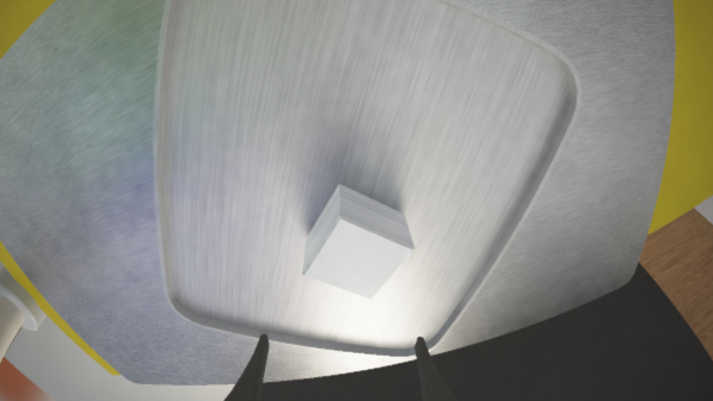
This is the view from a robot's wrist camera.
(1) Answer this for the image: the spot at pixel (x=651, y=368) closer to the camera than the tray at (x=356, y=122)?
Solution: no
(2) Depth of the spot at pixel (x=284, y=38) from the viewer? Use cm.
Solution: Around 15.6 cm.
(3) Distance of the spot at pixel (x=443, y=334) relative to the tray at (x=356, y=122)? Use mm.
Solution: approx 206 mm
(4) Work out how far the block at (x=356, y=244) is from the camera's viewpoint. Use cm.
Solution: Approximately 18.0 cm.
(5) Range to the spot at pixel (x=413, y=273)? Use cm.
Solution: Around 24.5 cm.
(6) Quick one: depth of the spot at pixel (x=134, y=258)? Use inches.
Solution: Around 9.1 in.
